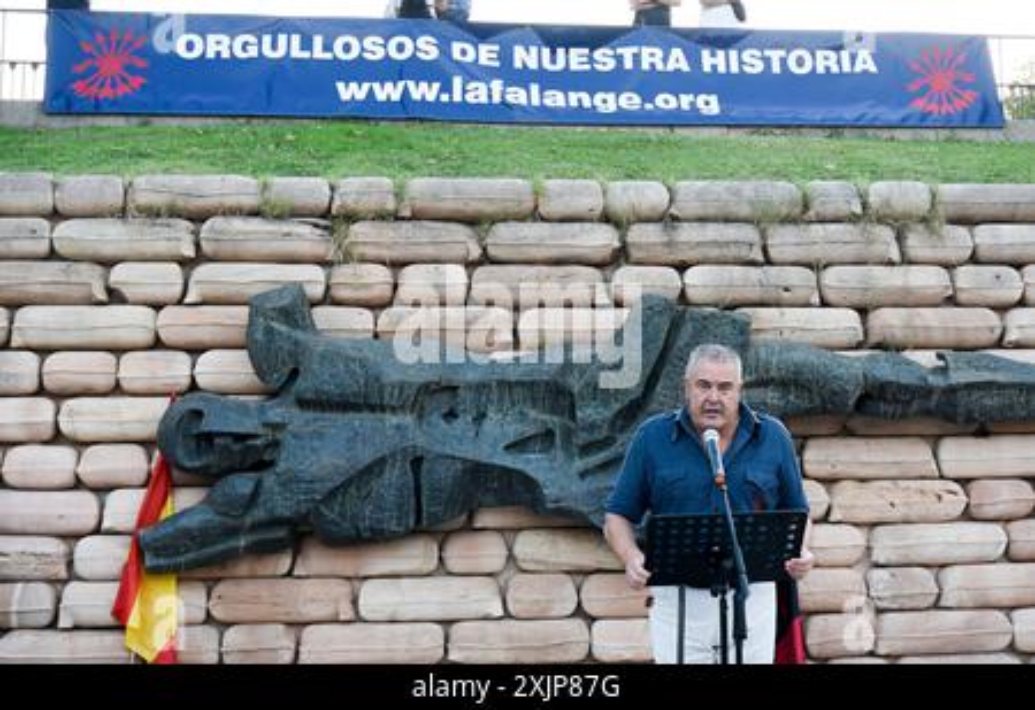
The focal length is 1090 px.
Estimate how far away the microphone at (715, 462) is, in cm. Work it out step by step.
Opposite edges: (709, 428), (719, 487)
Physical span across the line of sight ≈ 18.8 cm
Apparent span = sqrt((719 - 709)^2 + (487 - 428)^2) = 60 px
Distance = focal length * physical span / apparent span = 1090 * 18.8 / 60 = 341.5 cm
